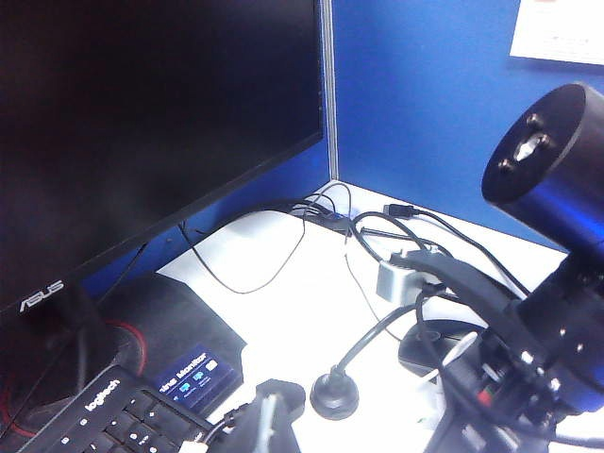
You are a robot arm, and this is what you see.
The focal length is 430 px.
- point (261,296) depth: 47.7cm.
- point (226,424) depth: 31.2cm.
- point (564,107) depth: 18.0cm.
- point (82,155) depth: 28.3cm.
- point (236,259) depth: 53.4cm.
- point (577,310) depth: 20.3cm.
